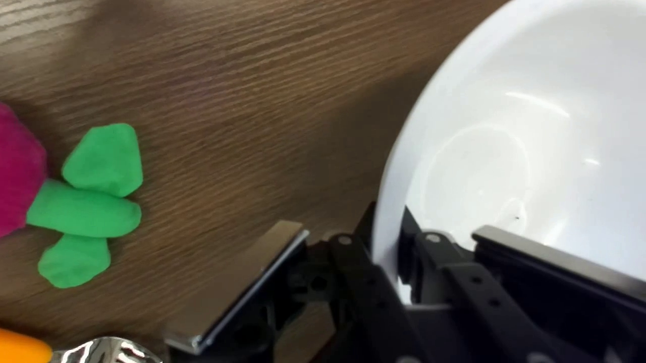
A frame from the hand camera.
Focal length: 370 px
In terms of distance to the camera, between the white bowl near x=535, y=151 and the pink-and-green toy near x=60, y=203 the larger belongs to the white bowl.
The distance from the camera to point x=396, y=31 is 20.9 centimeters.
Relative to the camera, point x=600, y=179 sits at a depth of 22.1 centimeters.
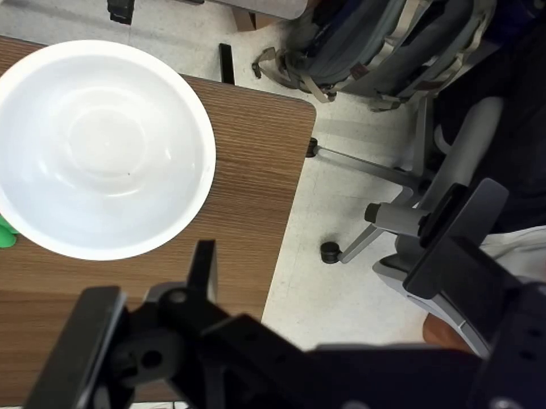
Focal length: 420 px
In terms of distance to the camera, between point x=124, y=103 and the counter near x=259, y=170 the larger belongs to the counter near x=259, y=170.
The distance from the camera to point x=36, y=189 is 40.0 centimeters.
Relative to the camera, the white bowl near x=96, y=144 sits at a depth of 43.3 centimeters.
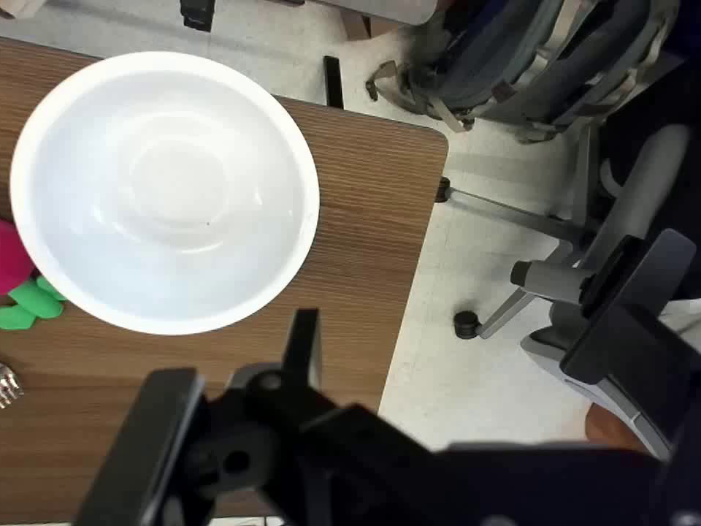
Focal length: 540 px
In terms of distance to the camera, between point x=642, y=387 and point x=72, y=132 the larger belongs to point x=72, y=132.
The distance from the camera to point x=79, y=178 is 40.3 centimeters.
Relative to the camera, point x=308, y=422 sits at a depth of 9.6 centimeters.
